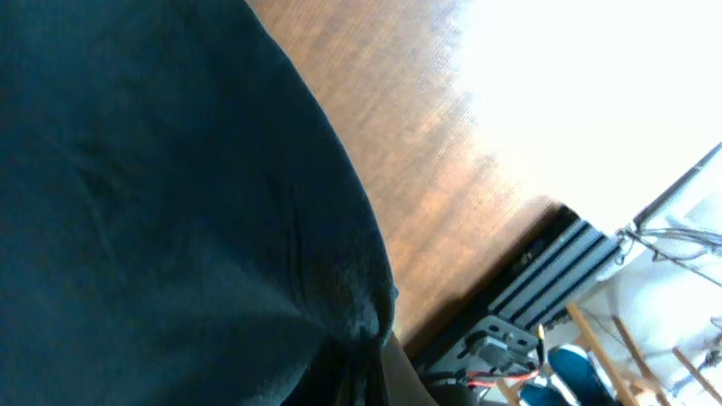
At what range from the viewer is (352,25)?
0.693ft

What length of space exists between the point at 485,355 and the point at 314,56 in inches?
10.72

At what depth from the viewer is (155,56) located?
8.13 inches

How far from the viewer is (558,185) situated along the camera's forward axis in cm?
27.4

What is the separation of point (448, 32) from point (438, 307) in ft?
0.73

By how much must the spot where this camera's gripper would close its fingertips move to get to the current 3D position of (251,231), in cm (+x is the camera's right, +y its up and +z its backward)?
(-6.4, 1.7, -12.4)

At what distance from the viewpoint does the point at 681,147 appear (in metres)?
0.27

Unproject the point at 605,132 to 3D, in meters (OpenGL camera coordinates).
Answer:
(0.175, 0.049, -0.257)

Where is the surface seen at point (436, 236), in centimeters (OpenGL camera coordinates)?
(6.1, -2.7, -28.6)

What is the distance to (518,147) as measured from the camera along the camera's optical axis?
10.10 inches

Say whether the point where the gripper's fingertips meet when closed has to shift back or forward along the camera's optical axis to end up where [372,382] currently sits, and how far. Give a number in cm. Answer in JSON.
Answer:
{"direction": "back", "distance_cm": 3.2}

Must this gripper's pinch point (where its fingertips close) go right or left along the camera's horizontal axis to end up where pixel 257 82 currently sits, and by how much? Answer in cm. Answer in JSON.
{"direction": "left", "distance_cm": 5.6}

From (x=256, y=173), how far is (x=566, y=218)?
229 mm

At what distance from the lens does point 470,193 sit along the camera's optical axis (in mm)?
271

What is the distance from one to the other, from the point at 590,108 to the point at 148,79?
0.28 m

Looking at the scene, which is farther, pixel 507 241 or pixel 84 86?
pixel 507 241

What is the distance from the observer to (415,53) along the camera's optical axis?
0.726ft

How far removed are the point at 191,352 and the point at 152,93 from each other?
0.16 metres

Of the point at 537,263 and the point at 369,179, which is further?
the point at 537,263

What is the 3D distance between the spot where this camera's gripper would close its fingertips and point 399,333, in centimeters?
25.6

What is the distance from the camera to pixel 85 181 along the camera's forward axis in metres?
0.23

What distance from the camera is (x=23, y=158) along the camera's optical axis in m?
0.22

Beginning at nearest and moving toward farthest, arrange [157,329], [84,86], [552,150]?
[84,86] < [157,329] < [552,150]

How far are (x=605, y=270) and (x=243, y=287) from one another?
0.28m

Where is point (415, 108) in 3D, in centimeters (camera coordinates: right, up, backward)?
(3.8, 6.0, -23.8)

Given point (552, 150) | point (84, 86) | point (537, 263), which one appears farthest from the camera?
point (537, 263)

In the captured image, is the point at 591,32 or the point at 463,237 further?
the point at 463,237
